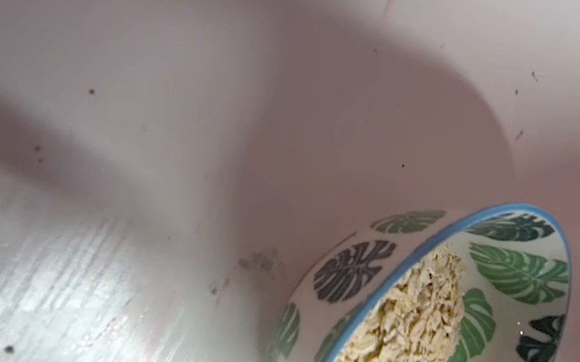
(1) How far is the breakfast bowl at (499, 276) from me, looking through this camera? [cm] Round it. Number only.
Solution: 17
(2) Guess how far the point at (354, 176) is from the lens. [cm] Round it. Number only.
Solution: 16
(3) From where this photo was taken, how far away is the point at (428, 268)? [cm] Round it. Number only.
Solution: 15
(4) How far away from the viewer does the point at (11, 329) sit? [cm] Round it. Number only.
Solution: 13
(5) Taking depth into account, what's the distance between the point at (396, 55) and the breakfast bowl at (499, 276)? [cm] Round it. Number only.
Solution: 8
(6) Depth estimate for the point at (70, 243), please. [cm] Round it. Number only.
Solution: 13
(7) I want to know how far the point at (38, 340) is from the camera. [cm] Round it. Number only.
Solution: 13
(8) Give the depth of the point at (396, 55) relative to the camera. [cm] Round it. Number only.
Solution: 16
